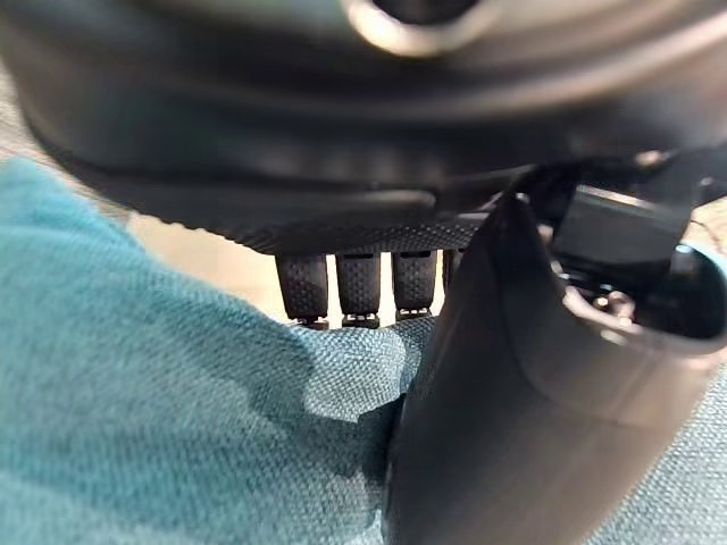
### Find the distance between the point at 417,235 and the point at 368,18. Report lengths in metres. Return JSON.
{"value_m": 0.046}

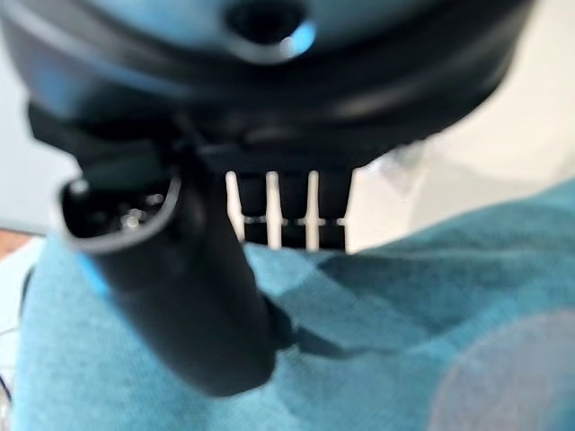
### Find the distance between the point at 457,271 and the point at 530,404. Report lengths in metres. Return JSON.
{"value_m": 0.057}

